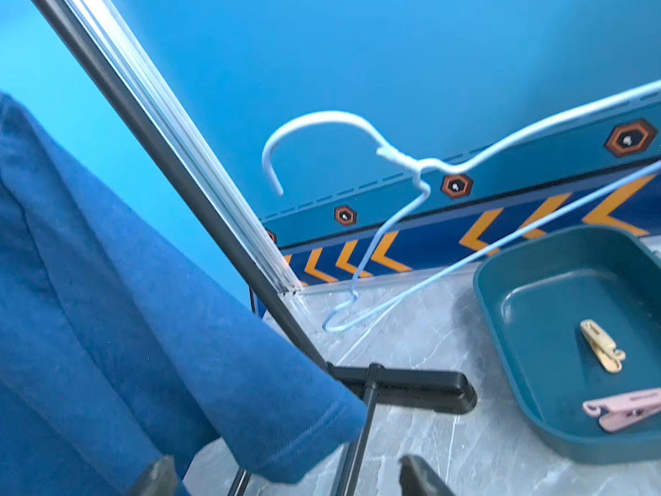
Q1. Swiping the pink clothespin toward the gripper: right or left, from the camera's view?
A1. left

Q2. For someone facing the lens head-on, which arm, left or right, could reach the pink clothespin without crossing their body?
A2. left

